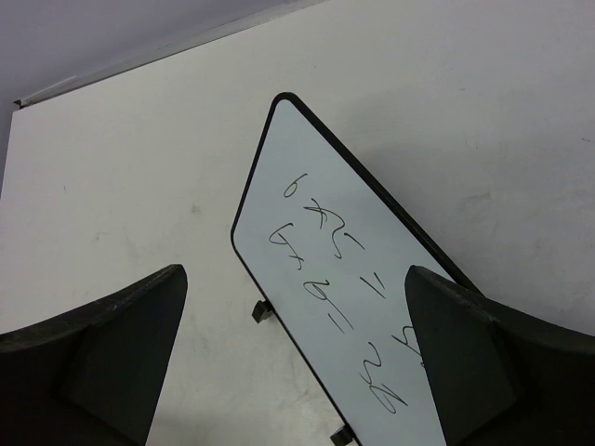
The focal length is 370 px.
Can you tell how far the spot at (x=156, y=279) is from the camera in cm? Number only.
12.4
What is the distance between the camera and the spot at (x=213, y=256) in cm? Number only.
47.4
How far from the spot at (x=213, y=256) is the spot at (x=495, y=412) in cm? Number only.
42.2
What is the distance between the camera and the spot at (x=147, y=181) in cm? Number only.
54.9
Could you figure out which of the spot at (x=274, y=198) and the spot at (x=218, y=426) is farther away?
spot at (x=218, y=426)
